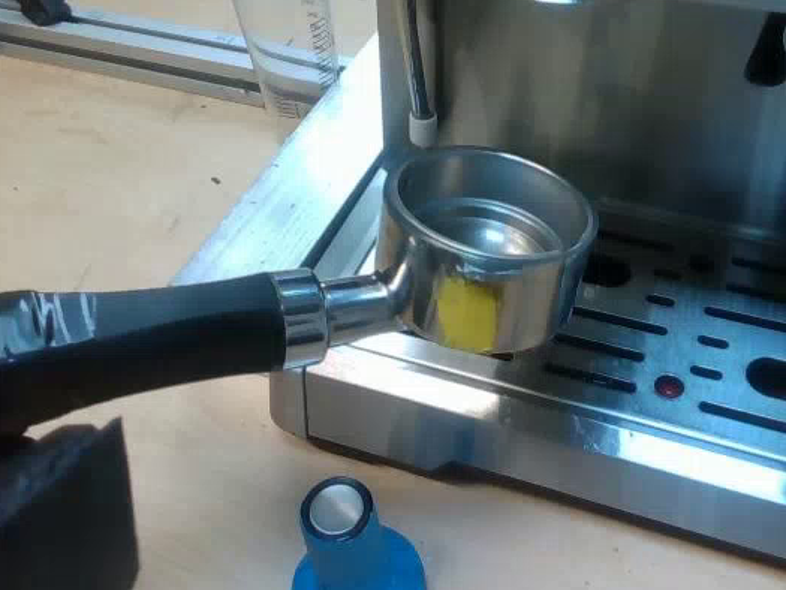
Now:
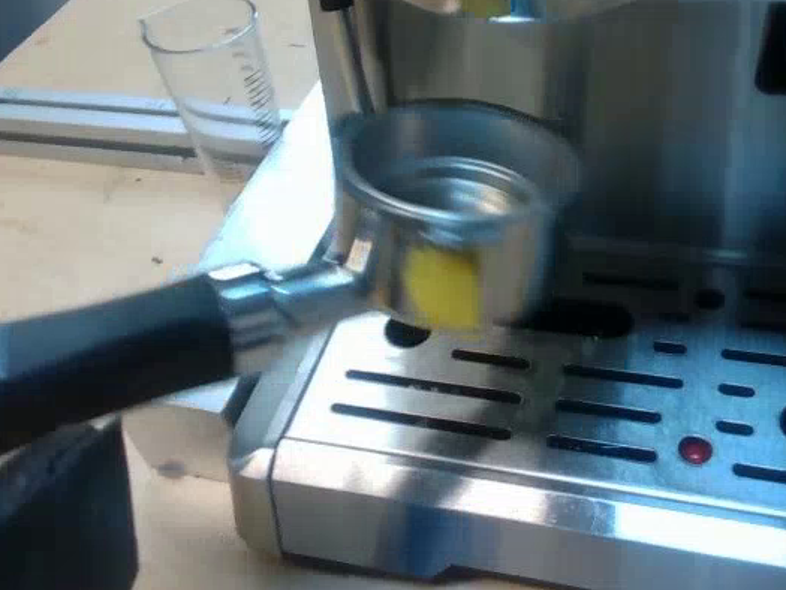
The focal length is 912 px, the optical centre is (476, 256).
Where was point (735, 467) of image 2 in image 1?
[702, 404]
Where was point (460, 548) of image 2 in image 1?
[459, 448]
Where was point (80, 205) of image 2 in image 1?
[149, 124]
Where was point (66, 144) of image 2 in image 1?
[141, 67]
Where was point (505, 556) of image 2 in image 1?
[495, 458]
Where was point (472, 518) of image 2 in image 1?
[470, 424]
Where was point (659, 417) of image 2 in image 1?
[642, 356]
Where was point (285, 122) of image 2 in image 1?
[342, 67]
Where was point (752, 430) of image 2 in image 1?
[721, 376]
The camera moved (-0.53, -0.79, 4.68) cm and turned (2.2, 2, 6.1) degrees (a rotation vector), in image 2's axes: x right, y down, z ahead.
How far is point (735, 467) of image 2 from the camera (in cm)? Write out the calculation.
Match in image 1: (702, 404)
Lens distortion: small
Corrected for the turn = (702, 404) rotated by (-2.2, -2, -6.1) degrees = (686, 416)
Disparity in y = 416 - 467 = -51 px
Pixels from centre = 416 - 256 = 160 px
Depth = (focal length * move down - pixels from centre * move ahead) / disparity = (912 * (-0.79) - 160 * 4.68) / (-51) = (-720.48 - 748.8) / (-51) = -1469.28 / (-51) = 28.8 cm
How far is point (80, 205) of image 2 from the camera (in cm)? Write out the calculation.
Match in image 1: (149, 124)
Lens distortion: small
Corrected for the turn = (149, 124) rotated by (-2.2, -2, -6.1) degrees = (104, 195)
Disparity in x = 104 - 80 = 24 px
Pixels from centre = 104 - 476 = -372 px
Depth = (focal length * move right - pixels from centre * move ahead) / disparity = (912 * (-0.53) - (-372) * 4.68) / 24 = (-483.36 - (-1740.96)) / 24 = 1257.6 / 24 = 52.4 cm
